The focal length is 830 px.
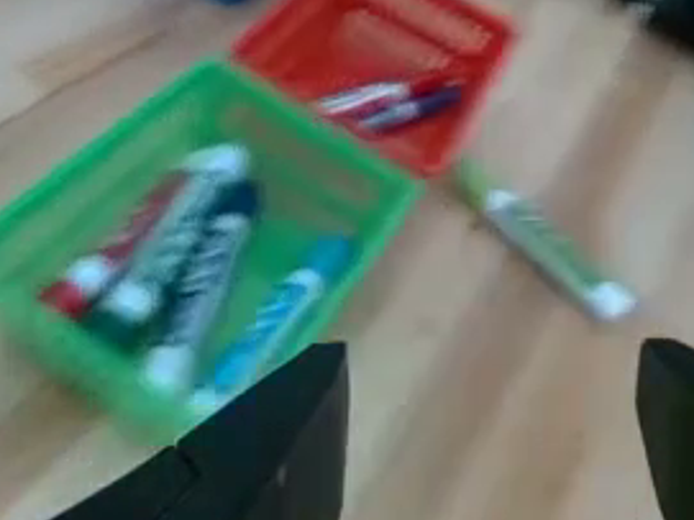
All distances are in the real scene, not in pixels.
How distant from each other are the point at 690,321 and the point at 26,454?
33.9 cm

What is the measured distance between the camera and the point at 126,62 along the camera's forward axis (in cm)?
44.4

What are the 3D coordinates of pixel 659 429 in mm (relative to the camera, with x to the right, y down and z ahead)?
(37, 20, 97)

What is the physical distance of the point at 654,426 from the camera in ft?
0.324

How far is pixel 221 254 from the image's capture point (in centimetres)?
36.7

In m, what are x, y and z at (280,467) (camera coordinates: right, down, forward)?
(-0.006, 0.018, 0.073)

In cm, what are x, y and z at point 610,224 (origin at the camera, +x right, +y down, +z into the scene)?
(15.7, -2.1, 47.9)

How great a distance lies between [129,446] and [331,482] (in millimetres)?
243

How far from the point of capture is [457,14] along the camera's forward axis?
1.562 ft

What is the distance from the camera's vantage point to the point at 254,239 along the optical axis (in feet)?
1.289

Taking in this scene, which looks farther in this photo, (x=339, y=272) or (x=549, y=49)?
(x=549, y=49)

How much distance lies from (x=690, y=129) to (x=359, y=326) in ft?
1.075

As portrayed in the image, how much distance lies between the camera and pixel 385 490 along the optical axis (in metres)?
0.337

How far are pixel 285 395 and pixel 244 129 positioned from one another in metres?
0.308

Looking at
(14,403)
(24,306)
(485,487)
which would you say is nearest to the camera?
(24,306)

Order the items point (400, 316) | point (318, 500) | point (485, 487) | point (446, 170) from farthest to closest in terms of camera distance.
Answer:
point (446, 170) > point (400, 316) > point (485, 487) > point (318, 500)

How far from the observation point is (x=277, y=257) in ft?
1.281

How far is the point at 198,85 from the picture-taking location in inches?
14.77

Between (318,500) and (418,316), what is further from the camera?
(418,316)

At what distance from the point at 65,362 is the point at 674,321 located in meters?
0.314

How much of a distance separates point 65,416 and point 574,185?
31.4 centimetres

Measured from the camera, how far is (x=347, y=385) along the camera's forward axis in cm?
9.9

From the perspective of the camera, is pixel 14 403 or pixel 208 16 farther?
pixel 208 16
